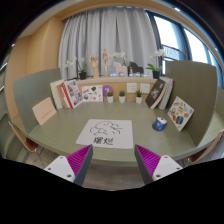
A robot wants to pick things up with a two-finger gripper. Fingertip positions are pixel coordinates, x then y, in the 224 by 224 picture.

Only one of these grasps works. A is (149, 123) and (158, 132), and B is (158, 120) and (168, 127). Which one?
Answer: B

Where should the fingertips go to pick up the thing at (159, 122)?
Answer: [[154, 121], [163, 130]]

